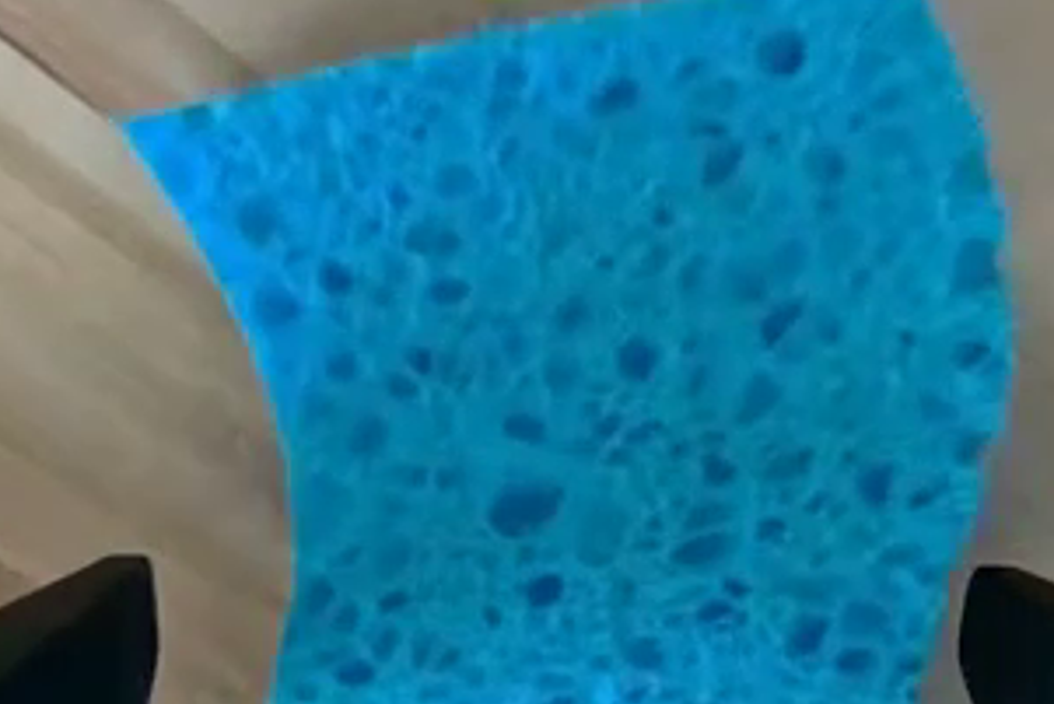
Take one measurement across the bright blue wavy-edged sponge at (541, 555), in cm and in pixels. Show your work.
Real span ≈ 6.1 cm
Endpoints: (296, 598), (980, 479)
Span in the image = √((980 - 296)² + (598 - 479)²) = 694 px
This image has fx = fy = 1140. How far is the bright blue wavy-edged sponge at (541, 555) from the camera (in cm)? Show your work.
Depth = focal length · real span / span in the image = 1140 · 6.1 / 694 = 10.0 cm
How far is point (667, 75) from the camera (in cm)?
8.9
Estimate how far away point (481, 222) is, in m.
0.092
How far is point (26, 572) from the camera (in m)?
0.115
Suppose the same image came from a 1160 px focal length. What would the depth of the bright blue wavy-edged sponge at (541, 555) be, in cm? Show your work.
Depth = focal length · real span / span in the image = 1160 · 6.1 / 694 = 10.2 cm
